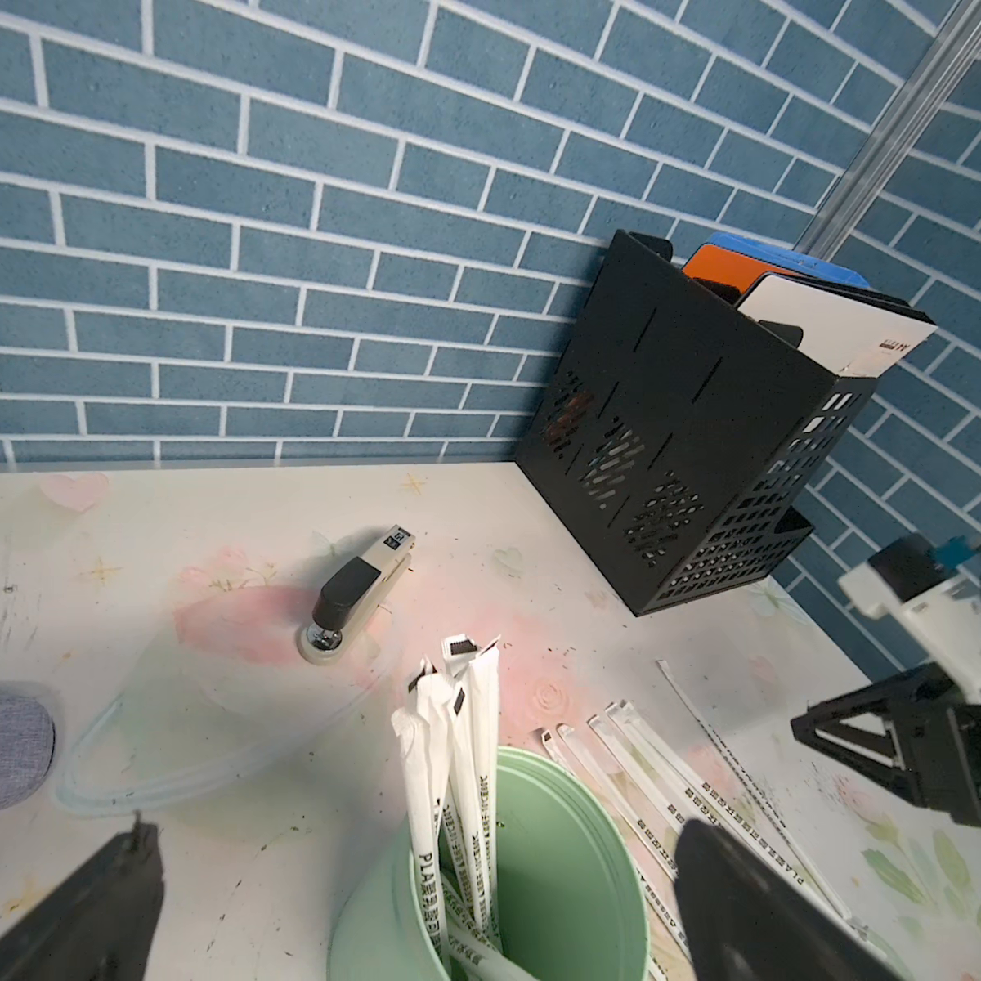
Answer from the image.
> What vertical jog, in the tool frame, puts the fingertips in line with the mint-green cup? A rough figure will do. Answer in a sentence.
To line the gripper up with the mint-green cup in its own frame, it must move 16 cm down.
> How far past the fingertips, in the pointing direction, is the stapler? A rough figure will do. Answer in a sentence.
Measured along the approach axis, the fingertips are short of the stapler by 30 cm.
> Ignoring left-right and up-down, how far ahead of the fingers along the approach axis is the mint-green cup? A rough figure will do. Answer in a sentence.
The approach-axis offset between the TCP and the mint-green cup is 8 cm.
